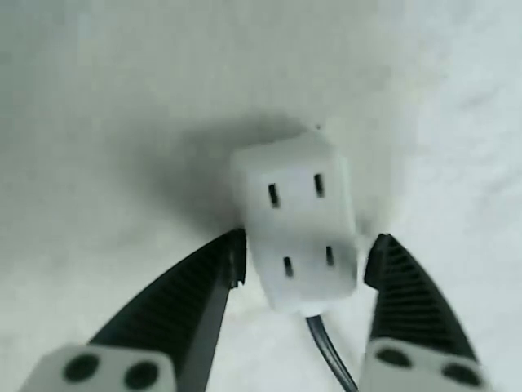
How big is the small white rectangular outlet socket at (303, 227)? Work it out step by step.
Actual size ≈ 5.7 cm
Endpoints: (282, 141), (324, 309)
Apparent size = √((324 - 282)² + (309 - 141)²) = 173 px
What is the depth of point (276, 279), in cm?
11.4
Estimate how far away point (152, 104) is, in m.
0.105
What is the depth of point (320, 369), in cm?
14.7
